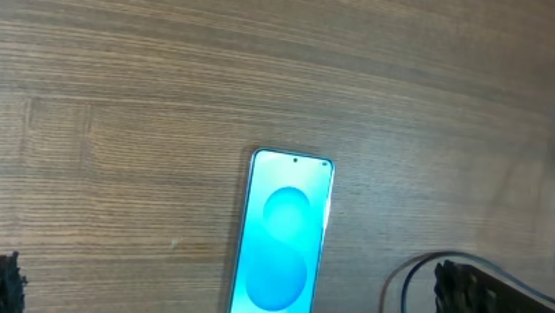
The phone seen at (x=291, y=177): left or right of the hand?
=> right
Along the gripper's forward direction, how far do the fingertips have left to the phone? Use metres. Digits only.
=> 0.220
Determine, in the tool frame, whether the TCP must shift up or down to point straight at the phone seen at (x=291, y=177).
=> down
